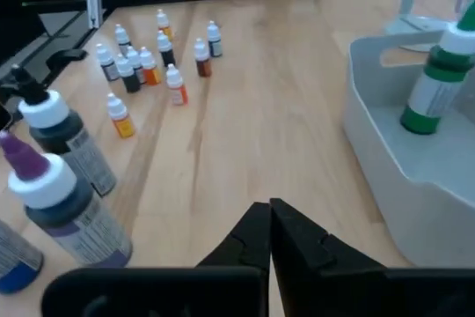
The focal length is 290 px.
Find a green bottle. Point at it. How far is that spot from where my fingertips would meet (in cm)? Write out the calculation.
Where the fingertips would meet: at (269, 208), depth ≈ 10.9 cm
Green bottle: at (449, 62), depth ≈ 22.3 cm
Ahead = object depth − fingertip depth = 22.3 − 10.9 = 11.4 cm
Right of the fingertips ≈ 15.4 cm
Down from the fingertips ≈ -9.5 cm
Distance = √(ahead² + right² + down²) = √(11.4² + 15.4² + (-9.5)²) = 21.4 cm
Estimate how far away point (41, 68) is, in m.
2.386
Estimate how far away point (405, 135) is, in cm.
28.5
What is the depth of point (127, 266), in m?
0.210
